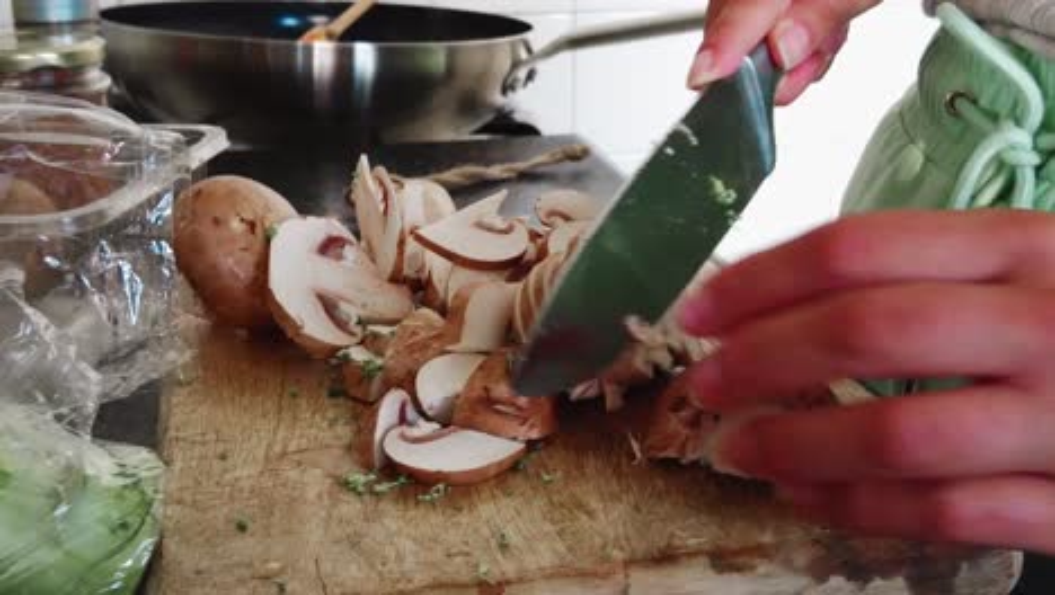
Q1. To pick up the mushroom slice @ (327, 287), how wide is it across?
A1. 1.7 inches

Q2. distance camera the knife
A2. 25.2 inches

